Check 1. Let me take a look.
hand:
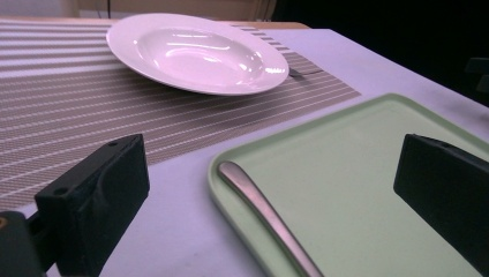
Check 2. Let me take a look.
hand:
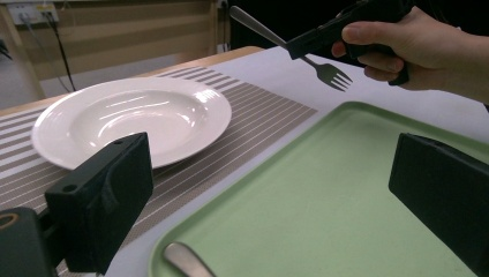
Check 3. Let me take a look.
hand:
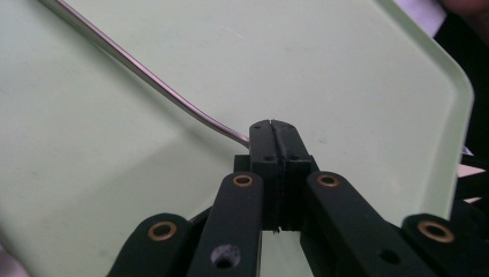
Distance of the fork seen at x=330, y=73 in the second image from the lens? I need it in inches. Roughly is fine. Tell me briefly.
Around 13 in.
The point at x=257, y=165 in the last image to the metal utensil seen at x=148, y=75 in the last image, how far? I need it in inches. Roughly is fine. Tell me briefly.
3 in or so.
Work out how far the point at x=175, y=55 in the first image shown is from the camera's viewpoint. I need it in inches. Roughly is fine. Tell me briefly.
Somewhere near 13 in.
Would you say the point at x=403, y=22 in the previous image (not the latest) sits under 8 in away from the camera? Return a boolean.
false
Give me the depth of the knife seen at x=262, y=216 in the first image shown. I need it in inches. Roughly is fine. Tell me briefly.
Around 7 in.
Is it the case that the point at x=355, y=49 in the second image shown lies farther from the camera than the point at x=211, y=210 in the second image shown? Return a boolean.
true
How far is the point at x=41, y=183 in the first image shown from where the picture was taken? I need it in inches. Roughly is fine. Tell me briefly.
6 in, roughly.
